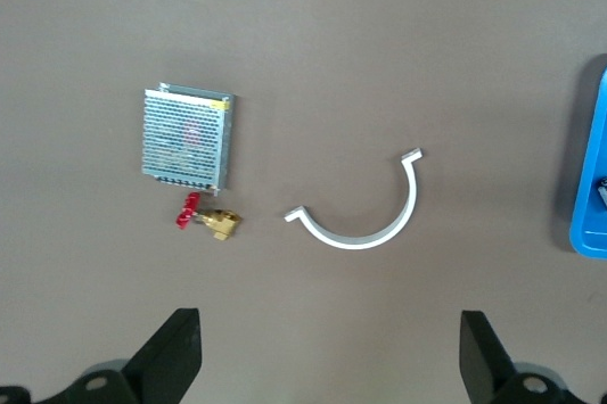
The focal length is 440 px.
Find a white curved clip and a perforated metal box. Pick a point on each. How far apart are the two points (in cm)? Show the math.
White curved clip: pixel (350, 242), depth ≈ 60.1 cm
Perforated metal box: pixel (188, 122), depth ≈ 54.9 cm
Gap across the image ≈ 25.6 cm
Depth gap = 60.1 - 54.9 = 5.2 cm
Straight-line distance = √(gap across the image² + depth gap²) = √(25.6² + 5.2²) = 26.1 cm
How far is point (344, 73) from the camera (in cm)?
56.2
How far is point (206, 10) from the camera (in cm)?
55.1
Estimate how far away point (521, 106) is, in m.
0.56
